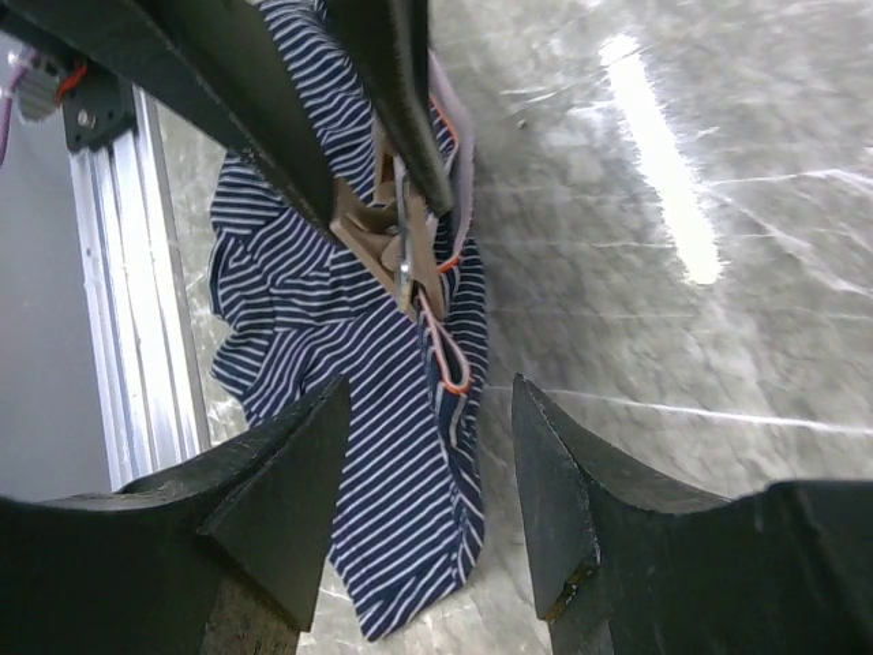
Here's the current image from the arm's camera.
Query: In 'the underwear at pixel (x=396, y=437) is ___ the camera than the orange-trimmed waistband at pixel (x=460, y=358)', which phrase, closer to or farther from, would make the sentence right?
Result: farther from
Query: With +z pointing forward from the camera, does the underwear at pixel (x=396, y=437) have the greater z coordinate compared with the orange-trimmed waistband at pixel (x=460, y=358)?
Result: yes
